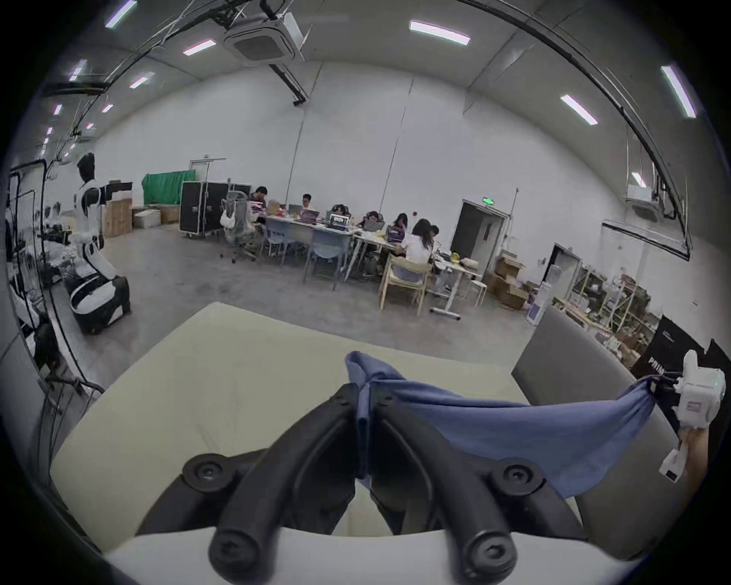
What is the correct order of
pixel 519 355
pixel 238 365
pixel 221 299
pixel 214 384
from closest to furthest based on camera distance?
pixel 214 384, pixel 238 365, pixel 221 299, pixel 519 355

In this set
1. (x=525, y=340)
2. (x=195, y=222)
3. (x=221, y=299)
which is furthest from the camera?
(x=195, y=222)

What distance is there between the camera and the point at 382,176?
4960 mm

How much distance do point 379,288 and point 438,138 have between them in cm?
437.9

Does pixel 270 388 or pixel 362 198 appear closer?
pixel 270 388

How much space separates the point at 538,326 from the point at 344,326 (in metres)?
1.734

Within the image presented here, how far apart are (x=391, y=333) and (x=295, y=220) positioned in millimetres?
2471

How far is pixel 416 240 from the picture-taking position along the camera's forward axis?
2.527m

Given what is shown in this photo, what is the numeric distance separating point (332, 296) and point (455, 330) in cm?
170.7

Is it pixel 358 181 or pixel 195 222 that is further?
pixel 358 181

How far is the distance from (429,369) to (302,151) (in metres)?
5.907

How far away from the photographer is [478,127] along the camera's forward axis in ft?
13.800

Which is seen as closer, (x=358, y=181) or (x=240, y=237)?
(x=240, y=237)

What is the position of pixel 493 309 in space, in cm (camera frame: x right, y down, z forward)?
(268.1, 32.9, 402.6)

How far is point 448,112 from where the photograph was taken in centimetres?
414.0

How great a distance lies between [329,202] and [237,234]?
2.951 metres

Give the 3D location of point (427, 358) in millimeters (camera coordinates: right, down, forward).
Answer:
(357, 376, 1178)

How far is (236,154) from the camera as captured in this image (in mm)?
4778

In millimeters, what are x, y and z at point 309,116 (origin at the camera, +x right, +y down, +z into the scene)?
(-1504, -4721, 4391)

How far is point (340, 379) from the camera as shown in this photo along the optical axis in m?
0.891

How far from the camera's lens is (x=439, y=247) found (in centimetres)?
356.0

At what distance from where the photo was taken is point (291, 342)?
1038mm

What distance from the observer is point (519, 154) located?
4.319m
